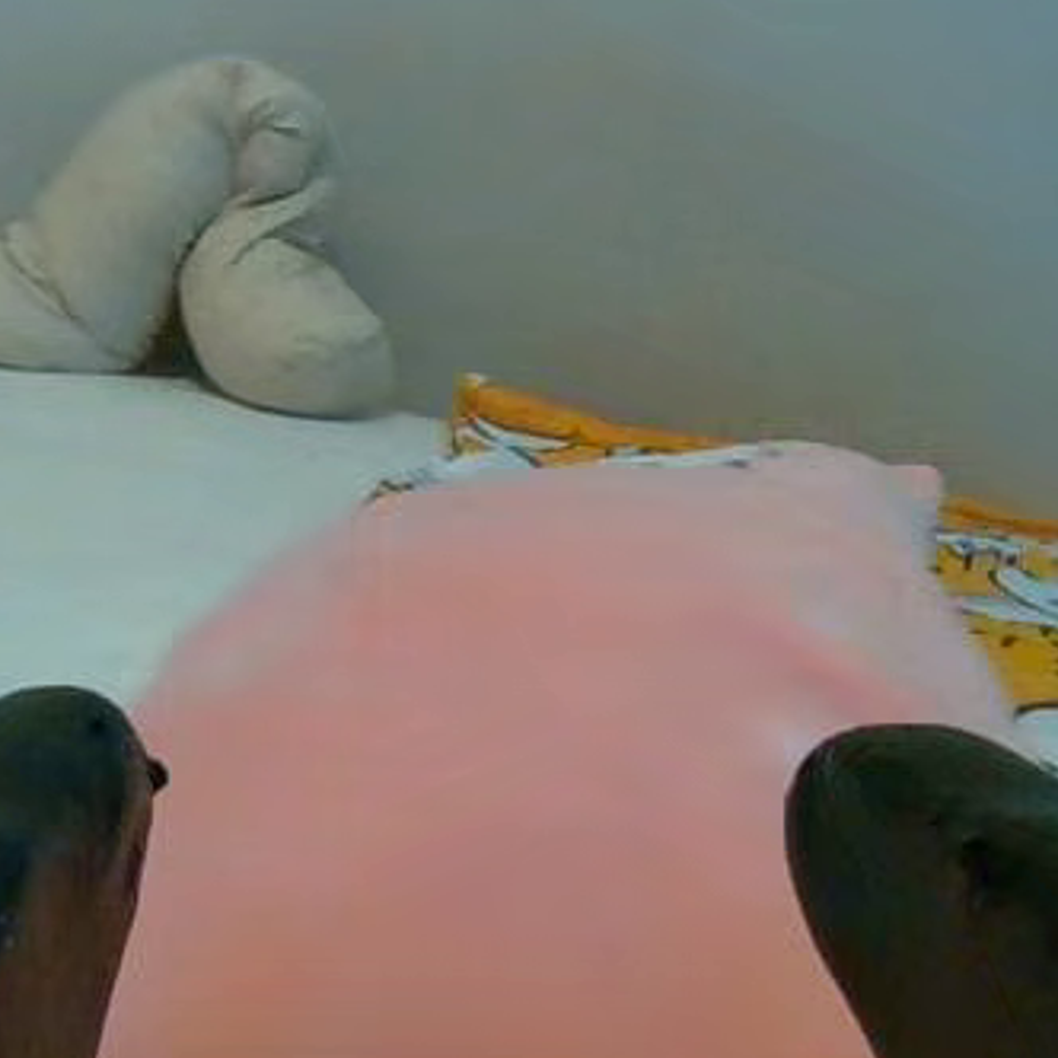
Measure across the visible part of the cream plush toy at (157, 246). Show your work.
True span ~ 27.2 cm
Endpoints: (138, 364), (187, 65)
Span in the image = sqrt((187 - 138)**2 + (364 - 65)**2) = 303 px
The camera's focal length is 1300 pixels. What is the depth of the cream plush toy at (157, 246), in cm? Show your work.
Depth = focal length * true span / span in the image = 1300 * 27.2 / 303 = 116.7 cm
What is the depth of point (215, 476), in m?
0.938
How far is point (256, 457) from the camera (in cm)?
101.4
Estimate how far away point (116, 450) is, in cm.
95.7
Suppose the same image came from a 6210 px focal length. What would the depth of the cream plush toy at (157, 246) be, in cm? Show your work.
Depth = focal length * true span / span in the image = 6210 * 27.2 / 303 = 557.5 cm
